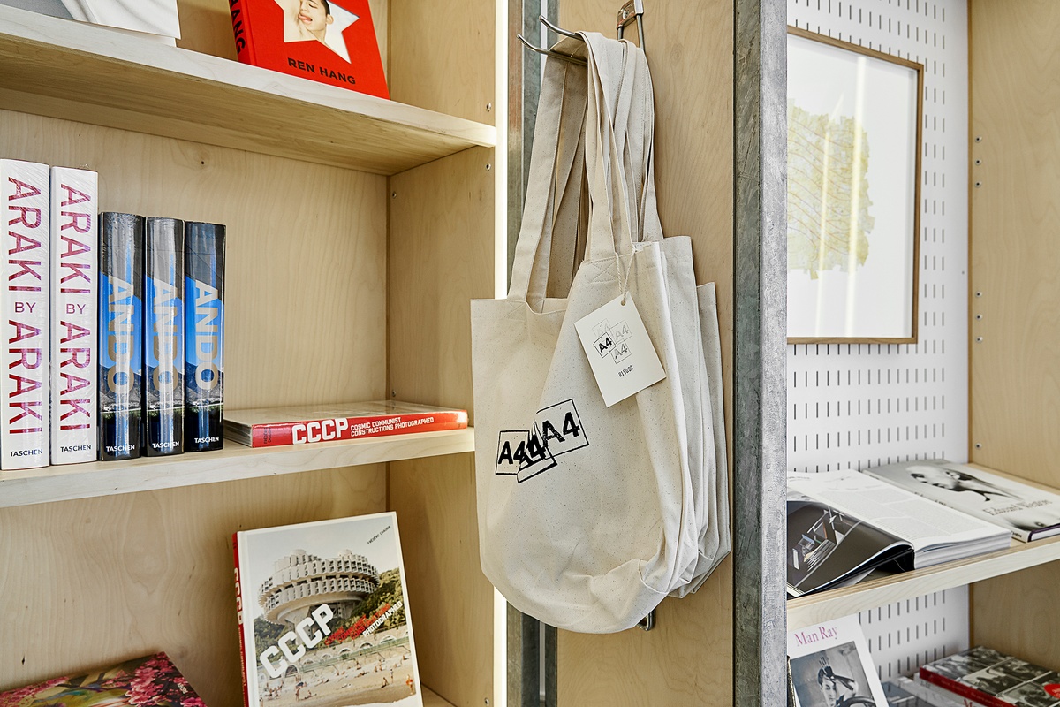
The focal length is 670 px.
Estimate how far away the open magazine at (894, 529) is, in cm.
92.7
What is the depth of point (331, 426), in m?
0.905
